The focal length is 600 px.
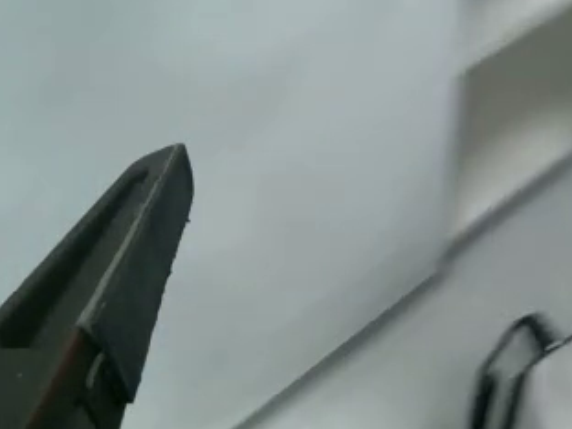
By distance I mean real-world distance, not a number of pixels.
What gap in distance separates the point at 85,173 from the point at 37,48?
73mm

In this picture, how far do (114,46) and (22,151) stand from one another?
0.199 feet

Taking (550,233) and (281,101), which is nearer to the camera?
(281,101)

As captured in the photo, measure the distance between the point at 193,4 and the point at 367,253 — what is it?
13.36 inches

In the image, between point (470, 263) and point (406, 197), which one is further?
point (470, 263)

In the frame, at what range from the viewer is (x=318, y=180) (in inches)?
16.82

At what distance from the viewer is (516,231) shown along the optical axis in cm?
83.4

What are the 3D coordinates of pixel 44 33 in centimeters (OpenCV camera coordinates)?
(-9.3, -7.0, 24.2)

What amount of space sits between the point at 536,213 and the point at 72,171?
0.725 m

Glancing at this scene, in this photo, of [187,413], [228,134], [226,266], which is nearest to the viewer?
[228,134]

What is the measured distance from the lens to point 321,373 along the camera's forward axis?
76.3cm

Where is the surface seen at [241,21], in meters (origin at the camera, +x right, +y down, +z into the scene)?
(-0.021, -0.094, 0.290)

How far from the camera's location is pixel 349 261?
0.550 m

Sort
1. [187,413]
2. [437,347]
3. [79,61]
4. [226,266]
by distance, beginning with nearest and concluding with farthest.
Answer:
[79,61], [226,266], [187,413], [437,347]

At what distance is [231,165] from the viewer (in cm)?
36.1

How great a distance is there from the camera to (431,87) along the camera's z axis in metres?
0.430

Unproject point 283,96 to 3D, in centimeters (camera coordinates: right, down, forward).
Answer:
(-0.1, -6.8, 34.6)

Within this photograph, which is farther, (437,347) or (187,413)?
(437,347)

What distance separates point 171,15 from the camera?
267mm

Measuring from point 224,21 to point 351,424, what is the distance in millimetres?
565

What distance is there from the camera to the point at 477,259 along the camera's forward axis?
818mm

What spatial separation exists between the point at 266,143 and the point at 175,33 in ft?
0.347

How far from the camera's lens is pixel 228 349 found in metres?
0.525
